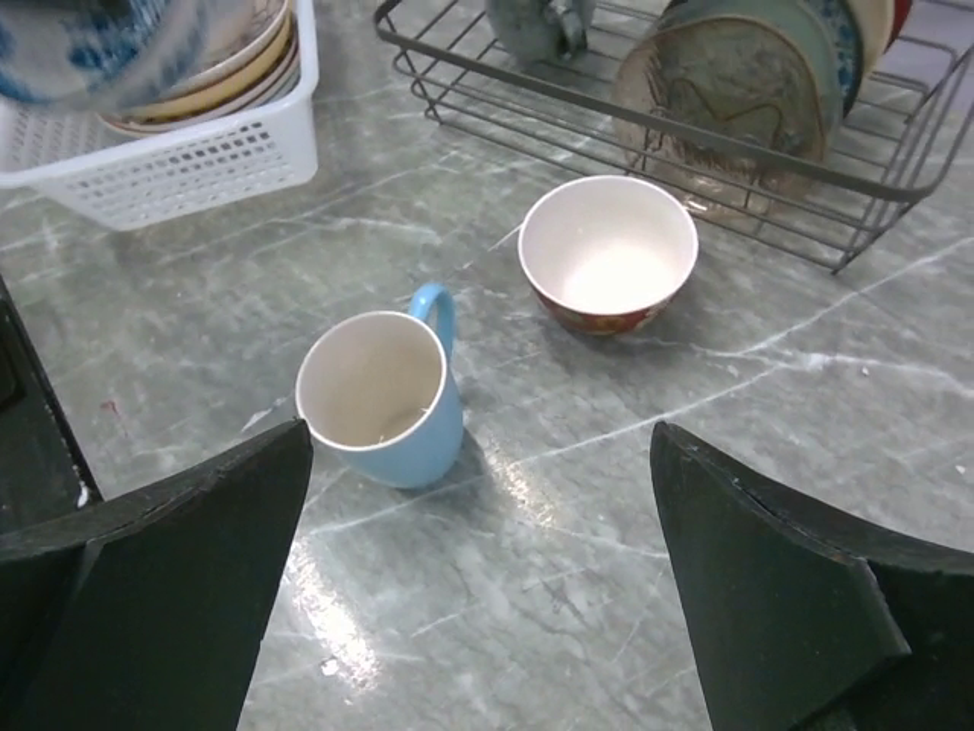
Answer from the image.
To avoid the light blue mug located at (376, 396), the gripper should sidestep right.
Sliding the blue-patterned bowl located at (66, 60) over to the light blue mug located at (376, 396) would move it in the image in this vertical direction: down.
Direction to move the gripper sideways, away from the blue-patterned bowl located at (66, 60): right.
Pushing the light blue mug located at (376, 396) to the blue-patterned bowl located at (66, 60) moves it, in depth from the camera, closer
